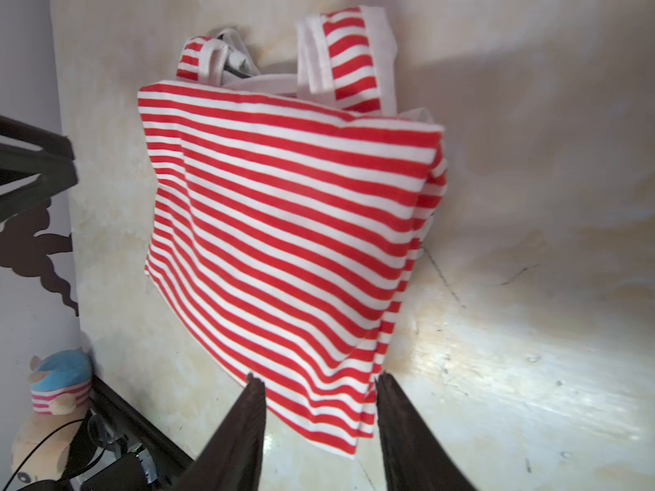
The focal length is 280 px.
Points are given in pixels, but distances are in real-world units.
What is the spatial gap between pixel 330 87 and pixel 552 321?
14.0 cm

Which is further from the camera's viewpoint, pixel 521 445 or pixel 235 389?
pixel 235 389

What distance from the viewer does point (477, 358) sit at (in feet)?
0.460

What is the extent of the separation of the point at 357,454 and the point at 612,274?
16.8cm

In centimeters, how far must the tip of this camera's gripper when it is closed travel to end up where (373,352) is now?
4.3

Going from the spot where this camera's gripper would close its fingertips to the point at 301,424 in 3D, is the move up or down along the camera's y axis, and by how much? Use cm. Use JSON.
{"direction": "down", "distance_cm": 4.1}

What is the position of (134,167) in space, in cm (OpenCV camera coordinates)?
(-22.3, -8.4, 31.1)

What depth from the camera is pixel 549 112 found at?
0.114 meters

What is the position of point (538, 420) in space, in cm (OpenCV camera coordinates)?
(9.5, 7.4, 13.0)

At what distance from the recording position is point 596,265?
113 millimetres

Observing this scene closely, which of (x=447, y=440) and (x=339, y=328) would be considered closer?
(x=339, y=328)

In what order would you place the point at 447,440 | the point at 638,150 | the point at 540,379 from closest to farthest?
the point at 638,150 → the point at 540,379 → the point at 447,440

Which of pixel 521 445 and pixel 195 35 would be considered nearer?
pixel 521 445

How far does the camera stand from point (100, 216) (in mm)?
379

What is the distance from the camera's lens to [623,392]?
0.114 meters

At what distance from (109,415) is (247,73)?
512 millimetres

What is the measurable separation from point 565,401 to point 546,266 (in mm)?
55

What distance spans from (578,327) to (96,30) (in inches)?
21.13

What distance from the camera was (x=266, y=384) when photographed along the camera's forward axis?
152 millimetres

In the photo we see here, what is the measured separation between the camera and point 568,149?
113 mm

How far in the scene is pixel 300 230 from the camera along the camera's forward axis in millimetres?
131

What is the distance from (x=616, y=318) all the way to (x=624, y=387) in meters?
0.026

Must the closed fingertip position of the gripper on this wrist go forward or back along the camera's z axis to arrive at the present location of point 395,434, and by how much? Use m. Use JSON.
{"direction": "back", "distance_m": 0.020}

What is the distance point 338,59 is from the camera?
0.128 meters

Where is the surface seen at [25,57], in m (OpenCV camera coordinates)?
(-0.502, -0.293, 0.432)

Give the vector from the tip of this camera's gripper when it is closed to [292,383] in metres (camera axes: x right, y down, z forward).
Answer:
(-0.015, 0.020, 0.049)

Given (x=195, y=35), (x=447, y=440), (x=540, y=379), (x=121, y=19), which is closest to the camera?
(x=540, y=379)
